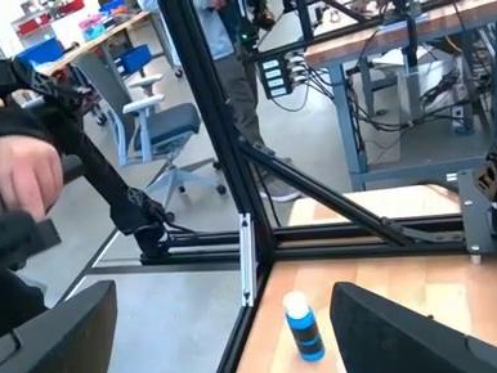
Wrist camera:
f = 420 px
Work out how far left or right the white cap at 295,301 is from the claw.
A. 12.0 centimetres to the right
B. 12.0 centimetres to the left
A

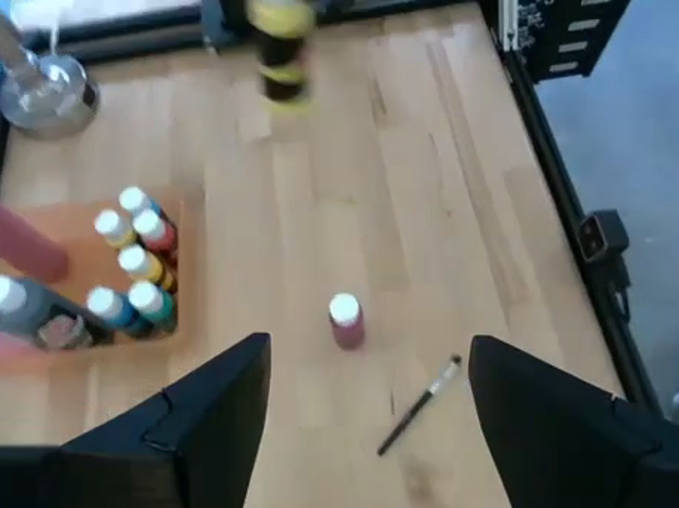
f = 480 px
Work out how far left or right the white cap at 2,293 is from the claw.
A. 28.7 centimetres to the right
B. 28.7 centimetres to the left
B

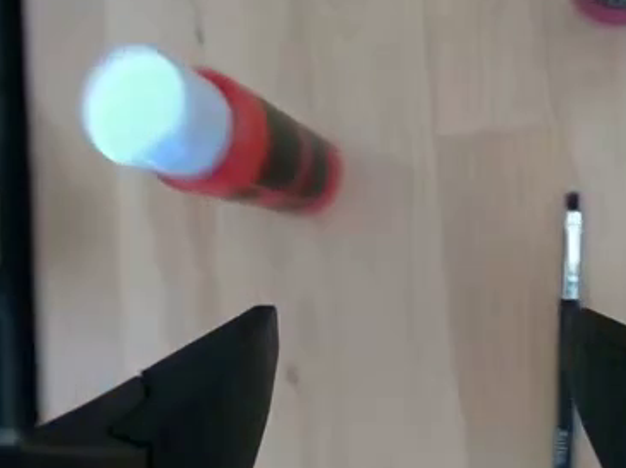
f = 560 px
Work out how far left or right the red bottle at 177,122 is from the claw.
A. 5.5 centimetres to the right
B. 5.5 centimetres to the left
B

